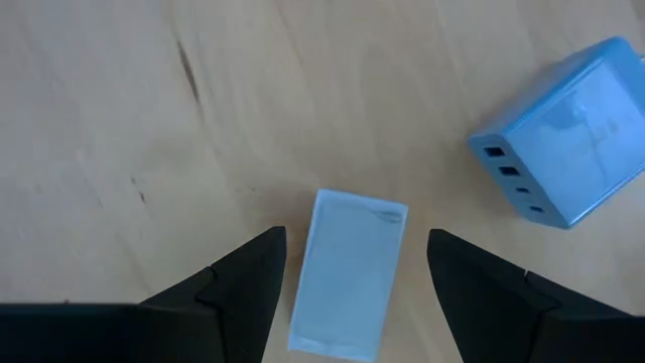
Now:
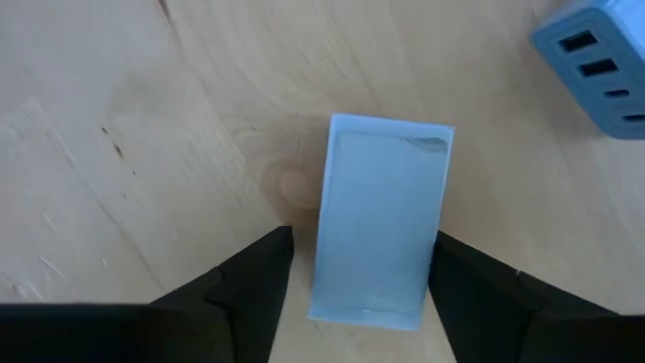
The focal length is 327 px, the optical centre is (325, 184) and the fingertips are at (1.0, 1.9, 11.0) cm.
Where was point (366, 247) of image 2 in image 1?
[337, 295]
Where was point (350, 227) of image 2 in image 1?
[325, 279]
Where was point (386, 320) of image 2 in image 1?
[349, 351]
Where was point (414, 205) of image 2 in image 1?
[376, 263]
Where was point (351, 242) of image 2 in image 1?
[325, 290]
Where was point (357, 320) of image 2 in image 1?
[325, 351]
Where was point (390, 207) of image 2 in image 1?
[358, 264]
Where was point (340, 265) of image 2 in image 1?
[315, 307]
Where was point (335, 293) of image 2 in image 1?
[310, 328]
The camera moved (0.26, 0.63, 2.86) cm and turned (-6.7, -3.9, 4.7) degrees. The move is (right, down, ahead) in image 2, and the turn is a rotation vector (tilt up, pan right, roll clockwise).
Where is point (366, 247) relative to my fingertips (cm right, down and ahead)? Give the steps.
Same point in image 1: (337, 295)
Lens distortion: small
With the camera's turn undone = (337, 295) rotated by (6.7, 3.9, -4.7) degrees = (366, 252)
Shift in y = 252 - 247 = 5 px, too small to triangulate
Estimated depth ~ 9.2 cm
Right of the camera = (x - centre x) * depth / focal length = (366 - 325) * 9.2 / 327 = 1.2 cm
Down from the camera = (y - centre y) * depth / focal length = (247 - 184) * 9.2 / 327 = 1.8 cm
From the fingertips = (right, down, depth) - fingertips = (1.2, 1.8, 9.2) - (1.0, 1.9, 11.0) = (0.2, -0.1, -1.8) cm
Is that point where the fingertips would close? yes
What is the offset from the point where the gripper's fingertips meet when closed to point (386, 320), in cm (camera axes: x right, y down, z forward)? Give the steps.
Same point in image 1: (349, 351)
Lens distortion: small, but the point shifts too little to triangulate reliably
Estimated depth ~ 9.5 cm
Right of the camera = (x - centre x) * depth / focal length = (386 - 325) * 9.5 / 327 = 1.8 cm
Down from the camera = (y - centre y) * depth / focal length = (320 - 184) * 9.5 / 327 = 4.0 cm
From the fingertips = (right, down, depth) - fingertips = (1.8, 4.0, 9.5) - (1.0, 1.9, 11.0) = (0.8, 2.1, -1.5) cm
Is that point where the fingertips would close? maybe
